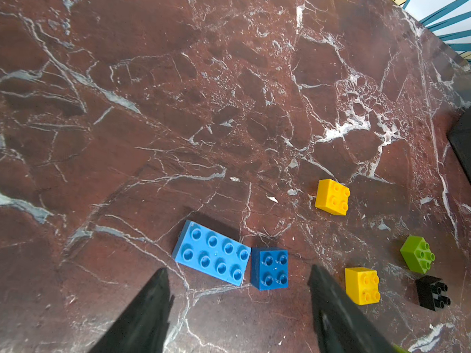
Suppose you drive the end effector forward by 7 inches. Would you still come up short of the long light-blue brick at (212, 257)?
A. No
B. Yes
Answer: A
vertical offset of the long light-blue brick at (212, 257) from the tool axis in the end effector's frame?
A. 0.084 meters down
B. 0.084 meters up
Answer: A
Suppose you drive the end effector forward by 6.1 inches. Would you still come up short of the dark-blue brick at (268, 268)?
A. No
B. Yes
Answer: A
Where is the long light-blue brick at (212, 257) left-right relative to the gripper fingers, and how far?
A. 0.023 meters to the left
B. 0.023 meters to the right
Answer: A
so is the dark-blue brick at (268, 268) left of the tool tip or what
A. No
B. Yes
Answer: A
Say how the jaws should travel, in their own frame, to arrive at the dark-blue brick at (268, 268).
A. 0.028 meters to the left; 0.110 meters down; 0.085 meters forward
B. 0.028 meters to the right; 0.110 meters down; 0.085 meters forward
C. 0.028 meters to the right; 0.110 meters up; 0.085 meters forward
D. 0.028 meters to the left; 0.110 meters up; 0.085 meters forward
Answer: B
